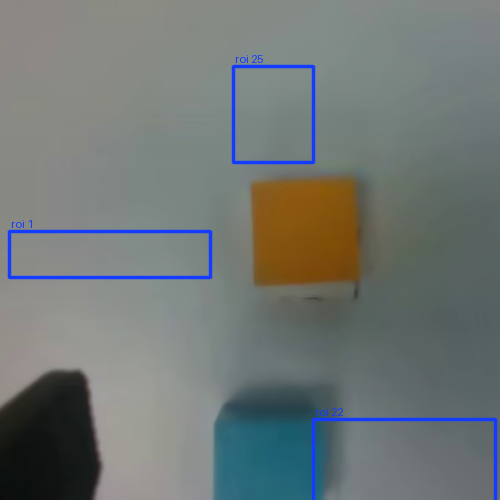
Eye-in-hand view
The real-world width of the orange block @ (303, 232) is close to 41 millimeters.
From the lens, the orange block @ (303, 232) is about 276 millimeters away.
